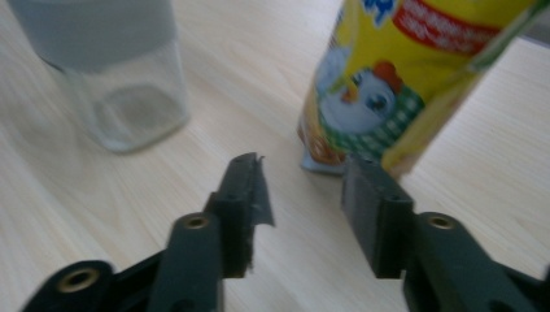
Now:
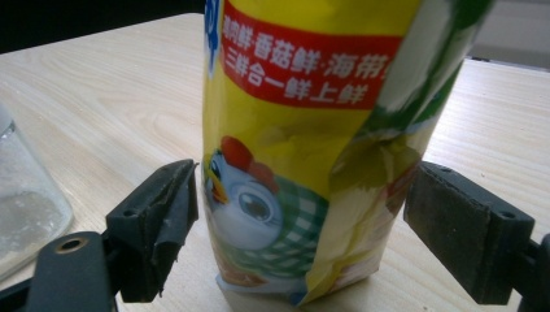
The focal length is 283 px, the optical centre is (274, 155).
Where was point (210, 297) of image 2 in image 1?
[296, 173]
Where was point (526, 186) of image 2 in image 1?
[522, 143]
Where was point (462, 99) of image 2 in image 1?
[492, 71]
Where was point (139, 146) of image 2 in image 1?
[222, 64]
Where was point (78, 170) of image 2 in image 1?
hidden
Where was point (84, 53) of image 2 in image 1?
out of view
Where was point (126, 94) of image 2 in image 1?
[199, 16]
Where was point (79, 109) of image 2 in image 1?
hidden
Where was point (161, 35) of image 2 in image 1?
out of view
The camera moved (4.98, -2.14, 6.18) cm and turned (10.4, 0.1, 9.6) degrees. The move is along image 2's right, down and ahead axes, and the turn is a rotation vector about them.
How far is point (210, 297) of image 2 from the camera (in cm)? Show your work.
Match in image 1: (296, 173)
Lens distortion: small
Without the rotation = (296, 173) rotated by (-10.4, -0.1, -9.6) degrees = (303, 221)
Disparity in x = 303 - 210 = 93 px
Pixels from centre = 303 - 274 = 29 px
Depth = (focal length × move right - pixels from centre × move ahead) / disparity = (283 × 4.98 - 29 × 6.18) / 93 = (1409.34 - 179.22) / 93 = 1230.12 / 93 = 13.2 cm
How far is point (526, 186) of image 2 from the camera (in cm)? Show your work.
Match in image 1: (522, 143)
Lens distortion: small
Without the rotation = (522, 143) rotated by (-10.4, -0.1, -9.6) degrees = (519, 153)
Disparity in y = 153 - 186 = -33 px
Pixels from centre = 153 - 155 = -2 px
Depth = (focal length × move down - pixels from centre × move ahead) / disparity = (283 × (-2.14) - (-2) × 6.18) / (-33) = (-605.62 - (-12.36)) / (-33) = -593.26 / (-33) = 18.0 cm
